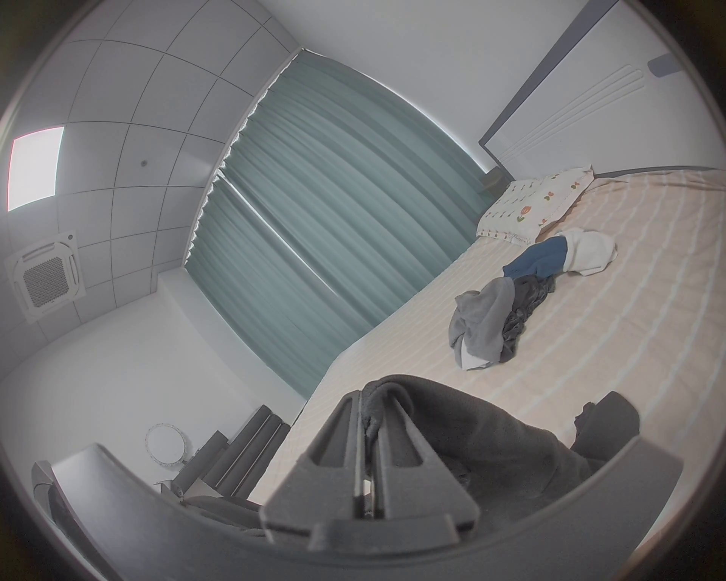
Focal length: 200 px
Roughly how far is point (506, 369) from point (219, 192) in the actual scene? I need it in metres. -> 2.85
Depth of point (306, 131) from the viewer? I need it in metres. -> 1.45
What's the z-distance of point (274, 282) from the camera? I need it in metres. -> 2.04
